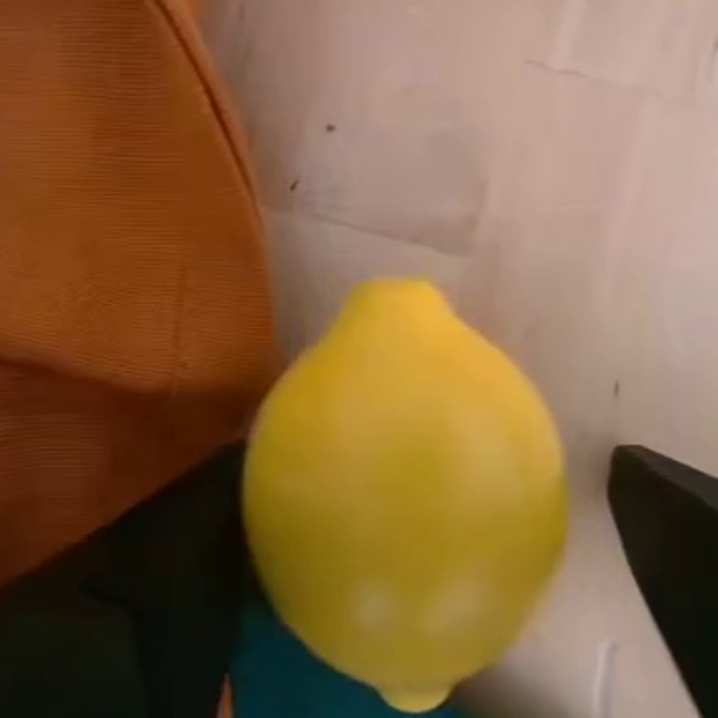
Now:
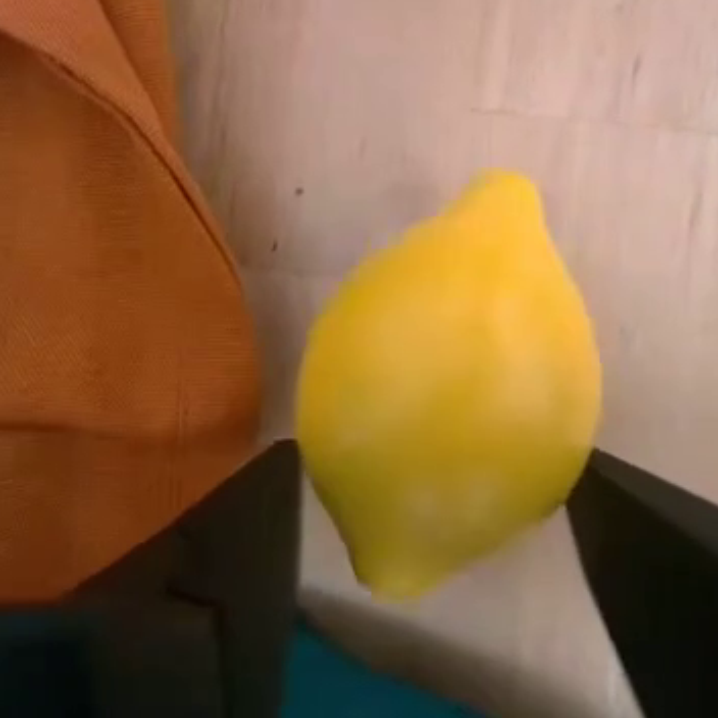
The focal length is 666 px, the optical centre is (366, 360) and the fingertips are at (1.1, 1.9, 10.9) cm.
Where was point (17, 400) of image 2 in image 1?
out of view
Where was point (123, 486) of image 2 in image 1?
[101, 441]
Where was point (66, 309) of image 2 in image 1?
[48, 227]
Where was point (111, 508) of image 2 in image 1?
[85, 466]
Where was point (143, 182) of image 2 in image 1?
[165, 86]
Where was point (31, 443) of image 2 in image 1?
out of view
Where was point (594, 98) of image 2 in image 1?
[668, 71]
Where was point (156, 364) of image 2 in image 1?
[152, 305]
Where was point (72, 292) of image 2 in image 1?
[58, 208]
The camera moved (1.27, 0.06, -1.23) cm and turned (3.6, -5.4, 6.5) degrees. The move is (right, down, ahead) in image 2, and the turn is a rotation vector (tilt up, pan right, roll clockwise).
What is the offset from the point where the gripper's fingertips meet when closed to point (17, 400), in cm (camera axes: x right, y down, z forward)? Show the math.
Match in image 1: out of view, so can't triangulate
Estimated depth ≈ 10.3 cm
Right of the camera = (x - centre x) × depth / focal length = (17 - 366) × 10.3 / 666 = -5.4 cm
Down from the camera = (y - centre y) × depth / focal length = (400 - 360) × 10.3 / 666 = 0.6 cm
From the fingertips = (right, down, depth) - fingertips = (-5.4, 0.6, 10.3) - (1.1, 1.9, 10.9) = (-6.5, -1.3, -0.6) cm
Between the fingers? no
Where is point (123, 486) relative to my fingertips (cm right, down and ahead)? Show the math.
Match in image 1: (101, 441)
Lens distortion: small
Corrected for the turn = (101, 441) rotated by (-3.6, 5.4, -6.5) degrees = (182, 506)
Parallax in x = 182 - 123 = 59 px
Pixels from centre = 182 - 366 = -184 px
Depth = (focal length × move right - pixels from centre × move ahead) / parallax = (666 × 1.27 - (-184) × (-1.23)) / 59 = (845.82 - 226.32) / 59 = 619.5 / 59 = 10.5 cm
Right of the camera = (x - centre x) × depth / focal length = (123 - 366) × 10.5 / 666 = -3.8 cm
Down from the camera = (y - centre y) × depth / focal length = (486 - 360) × 10.5 / 666 = 2.0 cm
From the fingertips = (right, down, depth) - fingertips = (-3.8, 2.0, 10.5) - (1.1, 1.9, 10.9) = (-4.9, 0.1, -0.4) cm
Between the fingers? maybe
